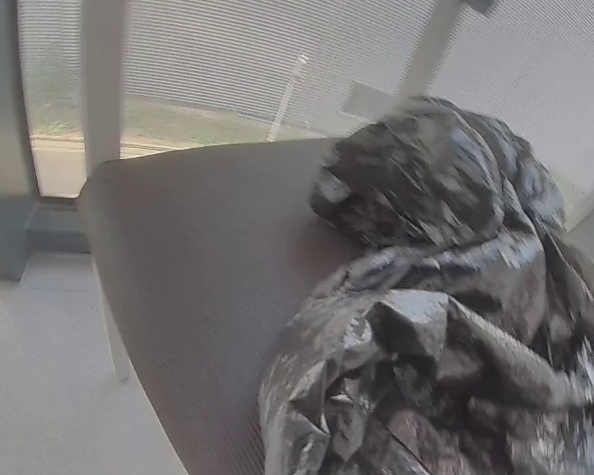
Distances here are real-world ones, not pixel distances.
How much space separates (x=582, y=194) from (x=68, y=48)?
1.280 meters

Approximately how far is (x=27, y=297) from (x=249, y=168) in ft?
1.846

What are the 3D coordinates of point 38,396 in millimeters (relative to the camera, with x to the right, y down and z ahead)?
(-408, 238, 419)

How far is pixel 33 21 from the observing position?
0.389 metres

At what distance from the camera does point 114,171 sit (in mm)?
210

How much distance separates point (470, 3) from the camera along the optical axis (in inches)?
12.51

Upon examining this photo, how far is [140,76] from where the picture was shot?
1.667ft

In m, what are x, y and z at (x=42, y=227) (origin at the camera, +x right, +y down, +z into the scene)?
(-0.483, -0.035, 0.566)

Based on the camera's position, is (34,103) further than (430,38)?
Yes

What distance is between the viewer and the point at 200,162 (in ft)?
0.757

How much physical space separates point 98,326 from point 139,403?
6.42 inches

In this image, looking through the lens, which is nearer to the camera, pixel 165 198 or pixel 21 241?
pixel 165 198

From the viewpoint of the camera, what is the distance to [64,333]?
0.509 metres

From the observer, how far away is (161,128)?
603 mm

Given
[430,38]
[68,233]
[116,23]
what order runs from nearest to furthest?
[116,23]
[430,38]
[68,233]

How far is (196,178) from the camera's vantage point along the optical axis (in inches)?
8.56

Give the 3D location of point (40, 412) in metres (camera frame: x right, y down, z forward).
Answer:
(-0.397, 0.258, 0.404)

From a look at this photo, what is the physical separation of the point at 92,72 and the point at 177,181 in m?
0.093

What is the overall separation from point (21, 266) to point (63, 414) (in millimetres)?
296

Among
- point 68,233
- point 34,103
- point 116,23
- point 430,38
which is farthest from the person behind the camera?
point 68,233

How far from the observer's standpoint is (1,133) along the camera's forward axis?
399mm

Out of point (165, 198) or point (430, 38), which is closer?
point (165, 198)

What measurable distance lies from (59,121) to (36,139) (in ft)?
0.185
